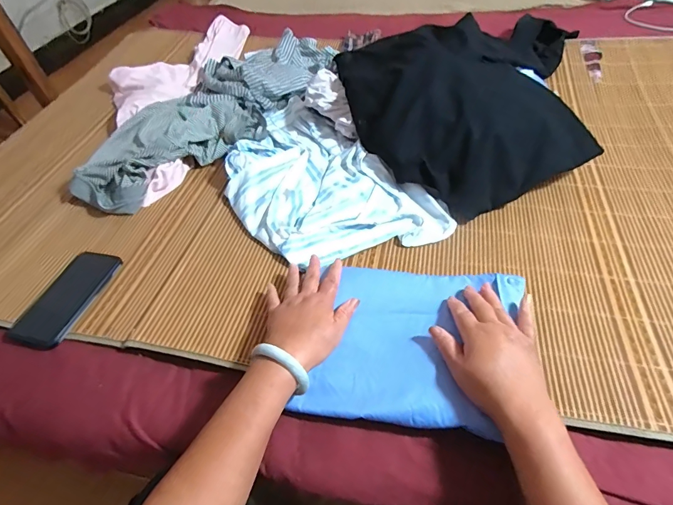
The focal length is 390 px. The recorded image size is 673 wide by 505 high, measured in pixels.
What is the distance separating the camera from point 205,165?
0.768m

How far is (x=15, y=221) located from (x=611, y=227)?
3.305 ft

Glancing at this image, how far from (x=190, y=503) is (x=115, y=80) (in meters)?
0.931

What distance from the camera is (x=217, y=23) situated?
1099 millimetres

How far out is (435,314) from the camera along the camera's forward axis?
1.640 ft

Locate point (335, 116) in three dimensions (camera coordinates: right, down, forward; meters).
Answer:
(-0.002, -0.260, 0.754)

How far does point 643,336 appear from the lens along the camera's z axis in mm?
494

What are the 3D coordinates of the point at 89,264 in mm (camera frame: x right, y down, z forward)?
(-388, 18, 617)

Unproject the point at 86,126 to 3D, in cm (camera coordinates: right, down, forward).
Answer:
(-56.0, -28.2, 88.0)

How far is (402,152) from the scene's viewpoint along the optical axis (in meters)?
0.634

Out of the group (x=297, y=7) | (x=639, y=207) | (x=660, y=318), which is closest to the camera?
(x=660, y=318)

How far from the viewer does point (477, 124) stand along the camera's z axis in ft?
2.081

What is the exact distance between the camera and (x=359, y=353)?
1.578 feet

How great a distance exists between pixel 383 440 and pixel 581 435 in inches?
8.57

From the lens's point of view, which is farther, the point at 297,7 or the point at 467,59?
the point at 297,7

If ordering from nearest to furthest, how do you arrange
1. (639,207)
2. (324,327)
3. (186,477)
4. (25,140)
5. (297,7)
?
(186,477), (324,327), (639,207), (25,140), (297,7)

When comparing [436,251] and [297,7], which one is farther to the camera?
[297,7]

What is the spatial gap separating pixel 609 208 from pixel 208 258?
26.01 inches

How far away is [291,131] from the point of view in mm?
823

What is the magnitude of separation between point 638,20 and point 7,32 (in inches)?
74.86

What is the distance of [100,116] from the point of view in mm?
925

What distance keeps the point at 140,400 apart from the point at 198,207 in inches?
13.12
